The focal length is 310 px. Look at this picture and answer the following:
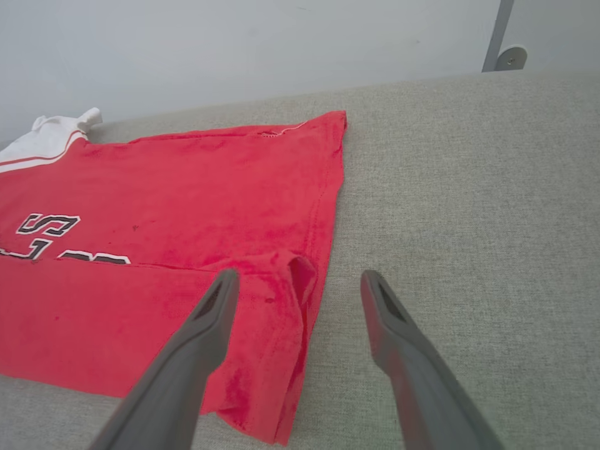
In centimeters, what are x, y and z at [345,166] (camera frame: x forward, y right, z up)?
(24.8, 3.5, 4.6)

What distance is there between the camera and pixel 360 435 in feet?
0.478

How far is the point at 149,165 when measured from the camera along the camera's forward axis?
0.295 meters

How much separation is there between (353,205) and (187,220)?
0.128 m

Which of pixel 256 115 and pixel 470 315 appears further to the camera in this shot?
pixel 256 115

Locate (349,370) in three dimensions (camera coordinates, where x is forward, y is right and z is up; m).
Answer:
(0.161, 0.027, -0.079)

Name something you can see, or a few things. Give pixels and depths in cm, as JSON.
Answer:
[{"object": "bare white wall", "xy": [209, 49], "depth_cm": 47.4}, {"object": "metal strut", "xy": [500, 37], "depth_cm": 44.5}]

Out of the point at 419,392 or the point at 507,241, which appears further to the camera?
the point at 507,241

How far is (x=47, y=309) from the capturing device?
20.8 cm

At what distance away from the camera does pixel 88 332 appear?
0.629 feet

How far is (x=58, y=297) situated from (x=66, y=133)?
0.735 ft

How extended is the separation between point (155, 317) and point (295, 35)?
16.70 inches

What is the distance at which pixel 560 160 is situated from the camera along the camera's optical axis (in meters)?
0.221

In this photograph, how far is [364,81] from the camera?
49.2 cm

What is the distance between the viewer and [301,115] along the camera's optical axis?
307 mm

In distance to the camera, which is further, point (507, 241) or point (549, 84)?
point (549, 84)

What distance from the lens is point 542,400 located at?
0.463 ft

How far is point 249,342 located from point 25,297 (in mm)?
187
